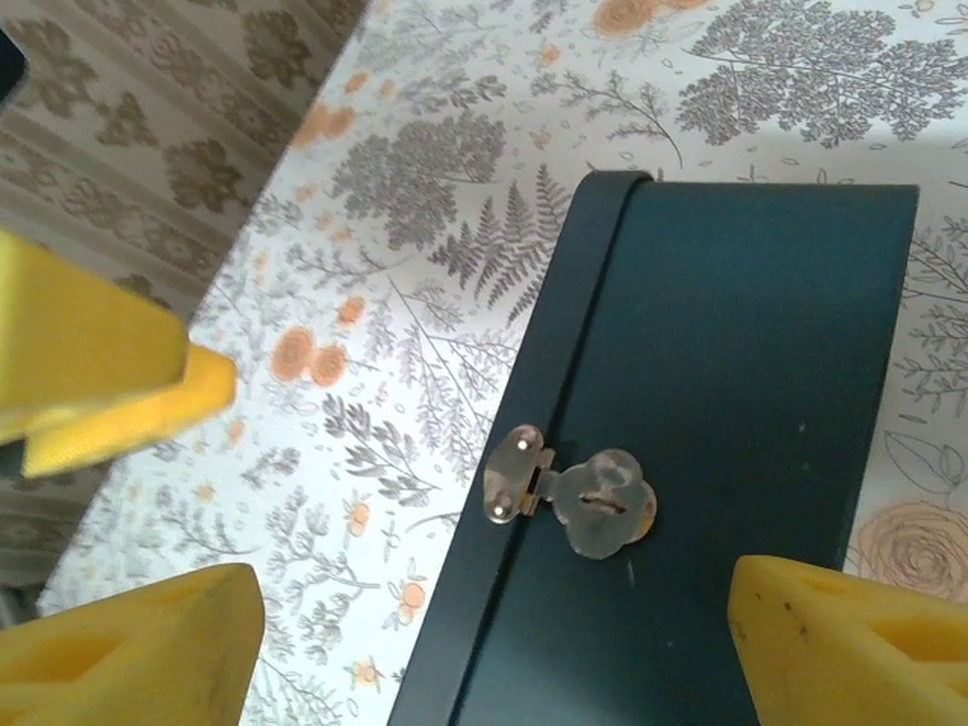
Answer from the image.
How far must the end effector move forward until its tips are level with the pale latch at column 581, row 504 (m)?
0.03
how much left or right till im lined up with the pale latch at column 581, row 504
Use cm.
2 right
